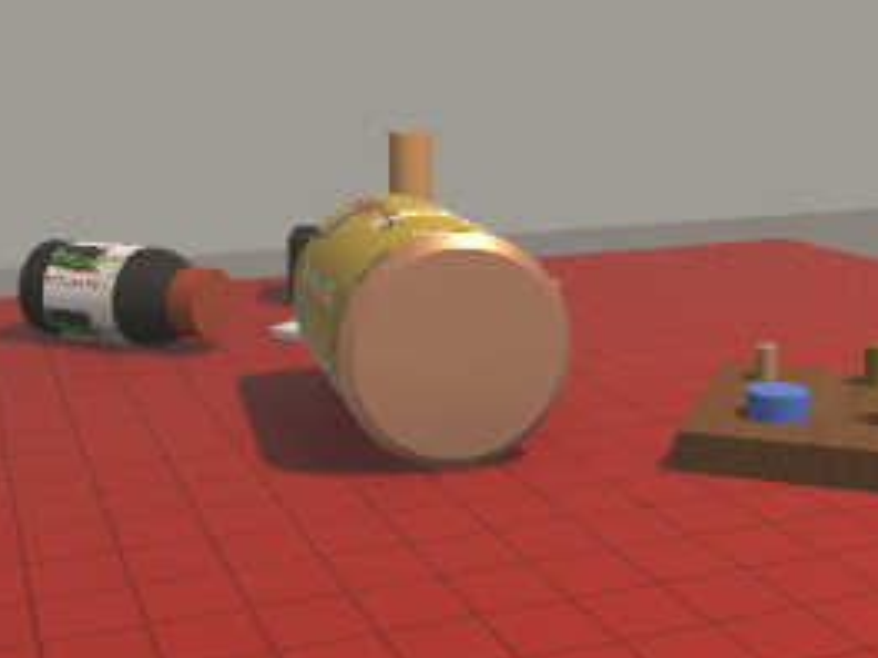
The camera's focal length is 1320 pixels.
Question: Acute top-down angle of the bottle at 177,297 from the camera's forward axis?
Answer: about 62 degrees

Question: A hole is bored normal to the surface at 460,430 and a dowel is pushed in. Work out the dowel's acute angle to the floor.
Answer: about 0 degrees

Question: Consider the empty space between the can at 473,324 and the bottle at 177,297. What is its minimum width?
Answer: about 7.1cm

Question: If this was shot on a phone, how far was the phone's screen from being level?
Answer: about 77 degrees

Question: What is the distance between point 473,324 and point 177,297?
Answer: about 19.4cm

